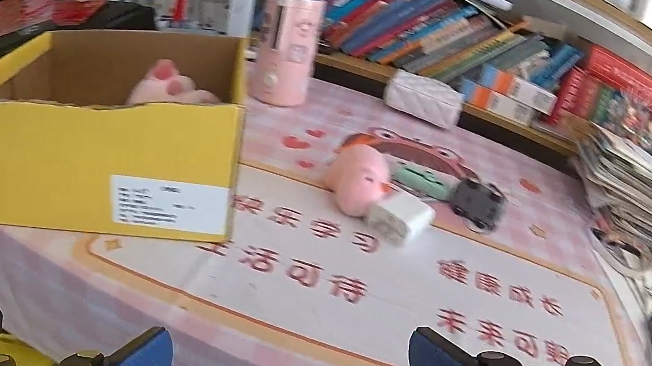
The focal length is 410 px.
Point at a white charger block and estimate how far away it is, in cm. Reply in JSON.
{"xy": [400, 218], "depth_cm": 35.3}
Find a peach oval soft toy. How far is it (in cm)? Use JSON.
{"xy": [359, 179], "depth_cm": 36.8}
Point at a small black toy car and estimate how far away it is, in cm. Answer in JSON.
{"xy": [478, 201], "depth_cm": 40.9}
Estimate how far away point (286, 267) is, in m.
0.319
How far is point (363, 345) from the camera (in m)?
0.271
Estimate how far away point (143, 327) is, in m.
0.266
